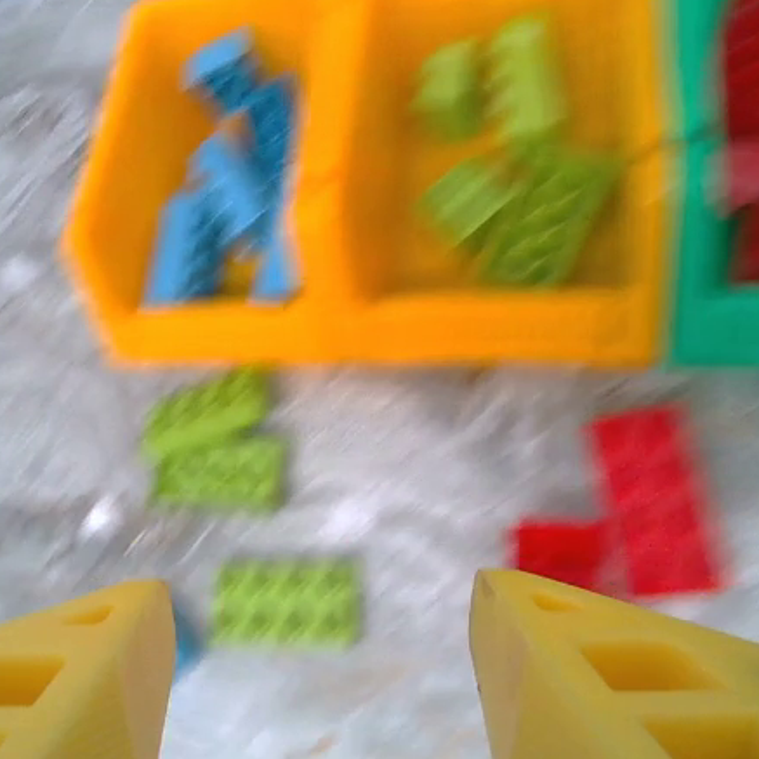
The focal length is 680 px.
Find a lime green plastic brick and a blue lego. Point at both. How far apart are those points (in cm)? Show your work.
Lime green plastic brick: at (285, 601), depth ≈ 27.9 cm
Blue lego: at (219, 70), depth ≈ 33.7 cm
Gap in the image plane ≈ 24.6 cm
Depth gap = 33.7 - 27.9 = 5.8 cm
Straight-line distance = √(gap in the image plane² + depth gap²) = √(24.6² + 5.8²) = 25.3 cm
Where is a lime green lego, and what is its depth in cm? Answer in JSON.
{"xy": [235, 475], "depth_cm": 30.5}
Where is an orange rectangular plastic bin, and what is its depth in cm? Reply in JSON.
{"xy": [351, 18], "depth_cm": 28.0}
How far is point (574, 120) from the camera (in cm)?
30.4
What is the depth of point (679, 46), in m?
0.219
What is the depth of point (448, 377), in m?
0.295
